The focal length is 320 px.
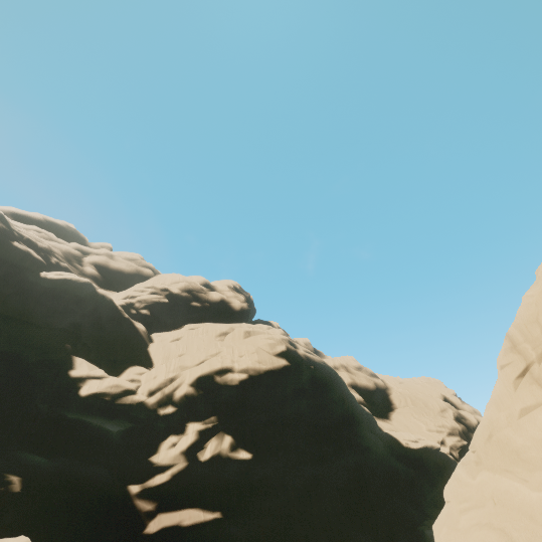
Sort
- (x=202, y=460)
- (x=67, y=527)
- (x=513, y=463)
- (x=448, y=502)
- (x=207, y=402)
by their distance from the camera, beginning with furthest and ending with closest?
(x=207, y=402) > (x=202, y=460) > (x=67, y=527) > (x=448, y=502) > (x=513, y=463)

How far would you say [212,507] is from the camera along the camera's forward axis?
3216cm

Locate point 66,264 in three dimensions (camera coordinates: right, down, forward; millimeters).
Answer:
(-42396, -1006, 65386)

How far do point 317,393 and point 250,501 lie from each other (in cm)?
1847

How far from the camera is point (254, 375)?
41780mm

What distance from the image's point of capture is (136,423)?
36835 millimetres

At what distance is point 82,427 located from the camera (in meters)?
35.0

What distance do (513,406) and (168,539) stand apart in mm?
30416

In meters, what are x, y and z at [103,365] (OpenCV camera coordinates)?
(-24.21, 13.74, 44.99)

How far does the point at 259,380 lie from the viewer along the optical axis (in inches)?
1661

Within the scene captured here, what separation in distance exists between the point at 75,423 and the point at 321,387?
32591 mm

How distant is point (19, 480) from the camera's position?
80.4ft

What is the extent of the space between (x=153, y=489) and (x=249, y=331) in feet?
82.9

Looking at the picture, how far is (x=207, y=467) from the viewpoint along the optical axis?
34516mm

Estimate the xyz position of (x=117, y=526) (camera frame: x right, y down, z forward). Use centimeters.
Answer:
(-1333, 2215, 2659)

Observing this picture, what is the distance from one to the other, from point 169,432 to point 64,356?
56.2 feet

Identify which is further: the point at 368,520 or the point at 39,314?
the point at 39,314

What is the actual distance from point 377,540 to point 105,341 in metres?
46.1

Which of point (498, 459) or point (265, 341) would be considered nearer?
point (498, 459)

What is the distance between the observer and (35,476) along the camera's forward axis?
2570cm

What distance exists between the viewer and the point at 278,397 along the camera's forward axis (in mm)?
43683

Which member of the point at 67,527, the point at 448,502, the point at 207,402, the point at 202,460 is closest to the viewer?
the point at 448,502

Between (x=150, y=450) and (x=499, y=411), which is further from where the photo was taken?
(x=150, y=450)
